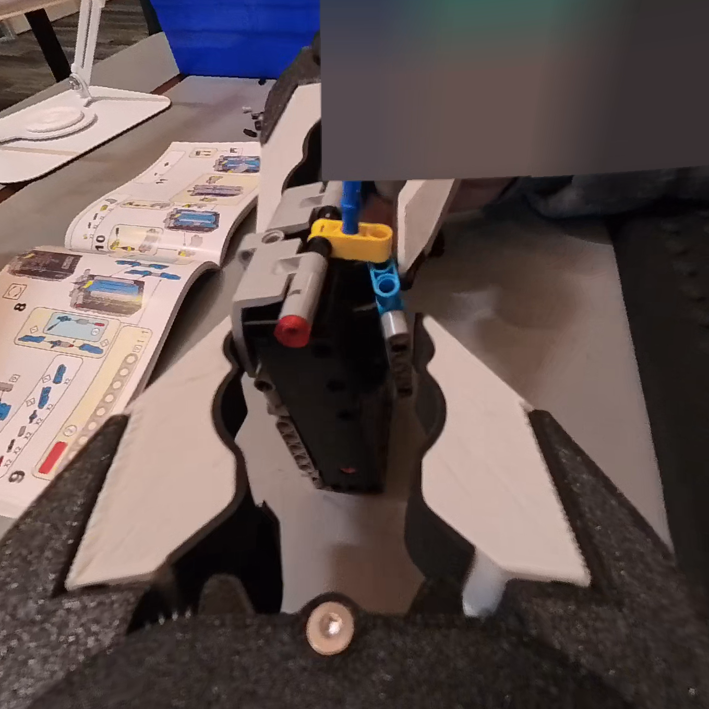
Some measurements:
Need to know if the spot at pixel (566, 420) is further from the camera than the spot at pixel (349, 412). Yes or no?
yes
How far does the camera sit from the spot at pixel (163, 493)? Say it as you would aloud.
seventy-one millimetres
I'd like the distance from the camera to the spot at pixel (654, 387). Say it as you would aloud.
two hundred fifteen millimetres
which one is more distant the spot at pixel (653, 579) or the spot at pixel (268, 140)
the spot at pixel (268, 140)
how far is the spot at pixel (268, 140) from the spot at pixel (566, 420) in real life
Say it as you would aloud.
one hundred eighty-nine millimetres
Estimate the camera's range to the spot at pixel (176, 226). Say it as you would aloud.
three hundred five millimetres
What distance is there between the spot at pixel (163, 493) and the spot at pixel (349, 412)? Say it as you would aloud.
seventy-two millimetres
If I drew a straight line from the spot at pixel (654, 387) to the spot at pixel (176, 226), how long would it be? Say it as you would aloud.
three hundred fourteen millimetres
